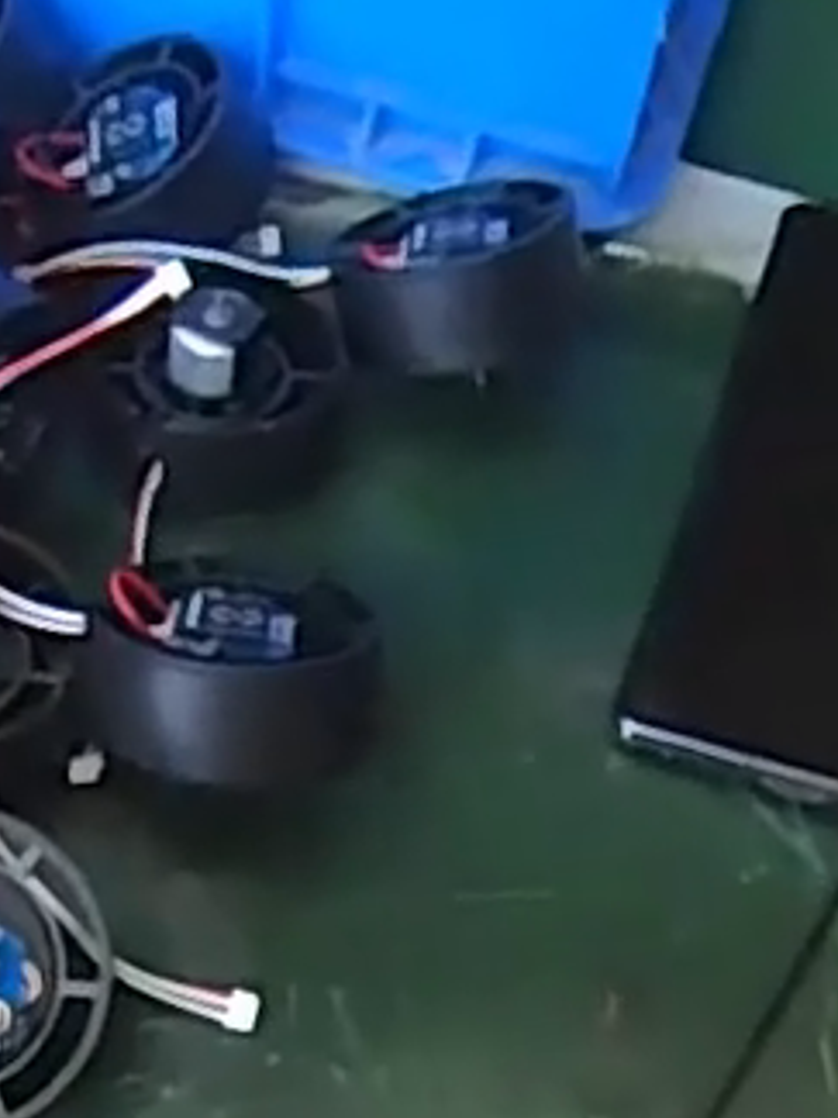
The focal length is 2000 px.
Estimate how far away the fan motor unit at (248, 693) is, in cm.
36.6
